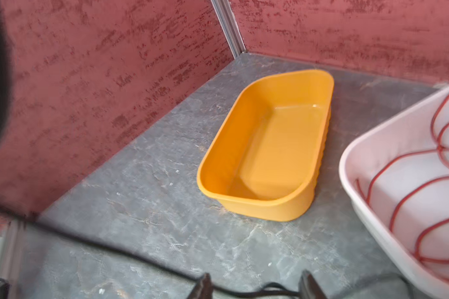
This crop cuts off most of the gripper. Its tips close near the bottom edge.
* **TCP lateral offset to the white plastic tray at 402,135:** 0.180 m right
* **forward reach from the jaw tips to the shallow yellow plastic tray at 261,162:** 0.265 m
* **the shallow yellow plastic tray at 261,162 L/R of the fingertips:** right
